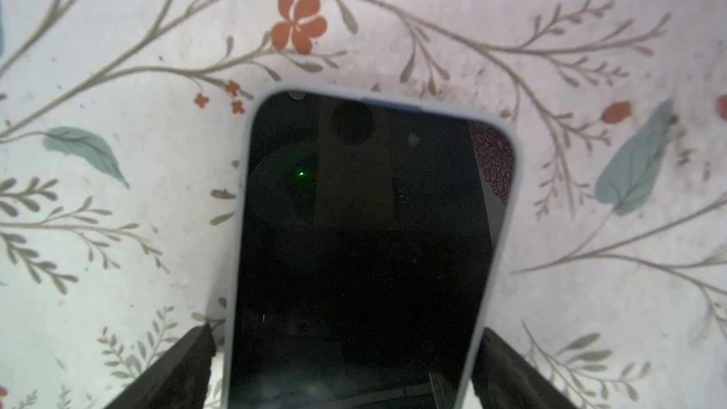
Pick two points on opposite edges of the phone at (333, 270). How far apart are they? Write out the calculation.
Physical size ≈ 7.5 cm
Edge pixels: (235, 262), (486, 284)
Apparent size = sqrt((486 - 235)^2 + (284 - 262)^2) = 252 px
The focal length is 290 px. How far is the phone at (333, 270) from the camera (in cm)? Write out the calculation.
Depth = focal length * physical size / apparent size = 290 * 7.5 / 252 = 8.6 cm
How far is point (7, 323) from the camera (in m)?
0.099
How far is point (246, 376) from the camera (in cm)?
9.3
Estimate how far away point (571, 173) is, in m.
0.086
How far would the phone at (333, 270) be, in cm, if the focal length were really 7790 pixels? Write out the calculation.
Depth = focal length * physical size / apparent size = 7790 * 7.5 / 252 = 231.8 cm
